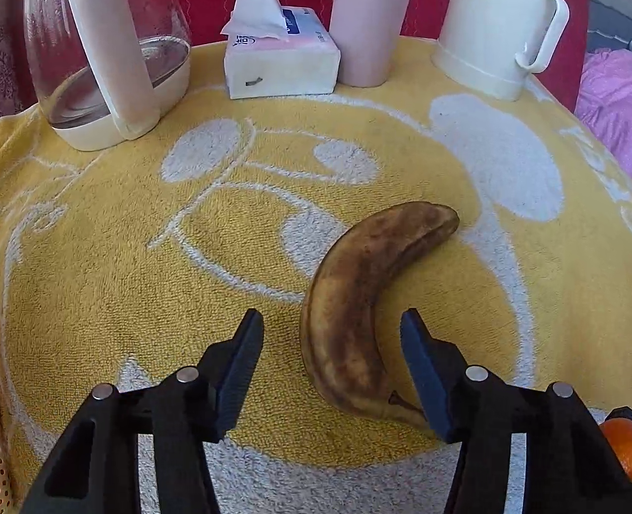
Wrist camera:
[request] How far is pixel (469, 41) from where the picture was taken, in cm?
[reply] roughly 23.8 centimeters
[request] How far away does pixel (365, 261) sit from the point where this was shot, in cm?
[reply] roughly 12.6 centimeters
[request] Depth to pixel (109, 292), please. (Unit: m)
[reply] roughly 0.131 meters
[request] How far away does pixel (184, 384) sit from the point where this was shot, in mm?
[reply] roughly 74 millimeters
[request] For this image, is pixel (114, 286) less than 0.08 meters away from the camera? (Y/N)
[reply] N
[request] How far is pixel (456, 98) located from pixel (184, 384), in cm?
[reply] roughly 30.7 centimeters
